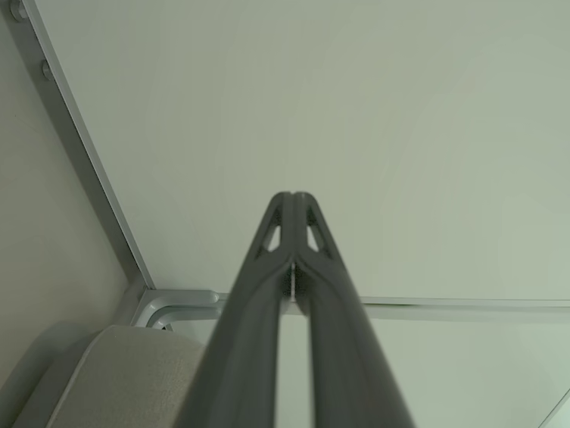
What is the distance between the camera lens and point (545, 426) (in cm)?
119.8

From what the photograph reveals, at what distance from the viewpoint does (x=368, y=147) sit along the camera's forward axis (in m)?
0.617

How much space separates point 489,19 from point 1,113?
0.733 meters

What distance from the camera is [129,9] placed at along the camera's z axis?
0.508 m

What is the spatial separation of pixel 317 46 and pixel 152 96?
0.280 metres

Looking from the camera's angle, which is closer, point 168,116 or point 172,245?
point 168,116

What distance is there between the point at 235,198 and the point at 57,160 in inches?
13.61

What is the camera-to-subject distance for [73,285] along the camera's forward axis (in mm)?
747

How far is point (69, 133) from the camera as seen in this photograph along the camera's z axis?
0.713 meters

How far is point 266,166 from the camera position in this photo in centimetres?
66.3

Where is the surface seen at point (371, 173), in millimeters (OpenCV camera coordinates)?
(154, -72, 652)

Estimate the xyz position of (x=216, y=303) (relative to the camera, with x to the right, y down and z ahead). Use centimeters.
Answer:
(-16.2, 21.4, 91.4)

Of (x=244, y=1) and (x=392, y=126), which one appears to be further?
(x=392, y=126)

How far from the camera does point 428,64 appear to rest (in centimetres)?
51.6

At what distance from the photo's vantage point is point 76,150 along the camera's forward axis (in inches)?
29.00

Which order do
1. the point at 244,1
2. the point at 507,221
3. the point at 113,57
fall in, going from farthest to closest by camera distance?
the point at 507,221 > the point at 113,57 > the point at 244,1

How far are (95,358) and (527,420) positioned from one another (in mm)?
1272

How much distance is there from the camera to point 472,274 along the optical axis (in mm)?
791

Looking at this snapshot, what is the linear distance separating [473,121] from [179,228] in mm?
584

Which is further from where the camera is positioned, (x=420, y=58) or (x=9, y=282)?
(x=9, y=282)

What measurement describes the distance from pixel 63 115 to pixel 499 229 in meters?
0.861

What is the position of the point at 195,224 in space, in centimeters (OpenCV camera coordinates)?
(-18.3, 2.1, 77.0)

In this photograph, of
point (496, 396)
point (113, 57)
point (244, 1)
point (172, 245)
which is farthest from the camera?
point (496, 396)
